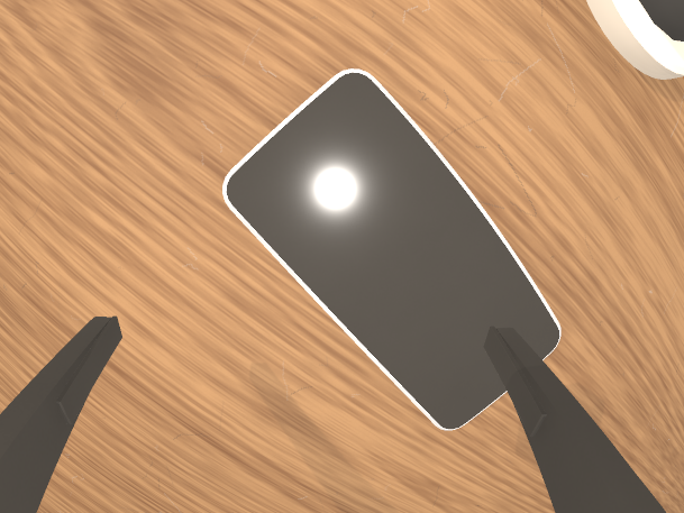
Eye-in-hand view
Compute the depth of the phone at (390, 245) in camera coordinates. 14.7 centimetres
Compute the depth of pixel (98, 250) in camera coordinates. 15.0 centimetres
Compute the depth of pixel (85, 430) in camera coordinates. 16.9 centimetres
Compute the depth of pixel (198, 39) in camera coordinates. 13.5 centimetres
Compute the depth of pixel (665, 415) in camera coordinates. 18.9 centimetres
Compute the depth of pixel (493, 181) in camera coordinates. 15.3 centimetres
